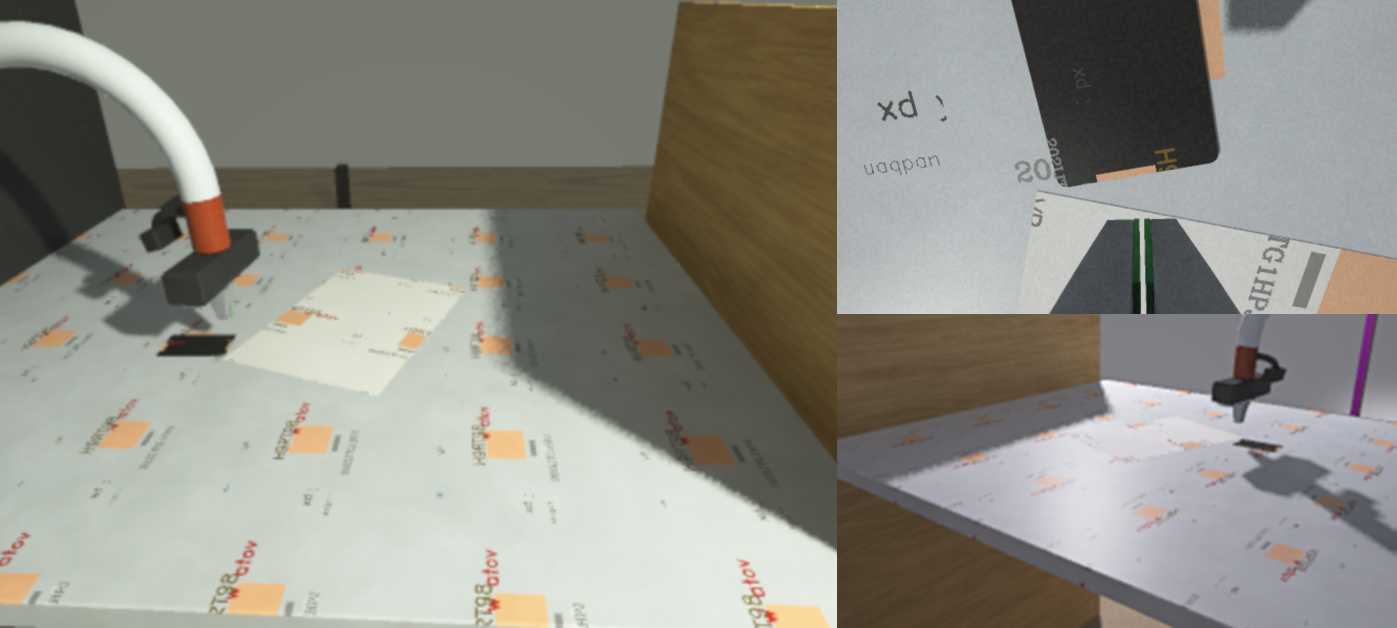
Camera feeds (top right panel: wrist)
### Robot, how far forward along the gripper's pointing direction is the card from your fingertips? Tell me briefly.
Around 3.8 cm to go.

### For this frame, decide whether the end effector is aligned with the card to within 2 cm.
nope

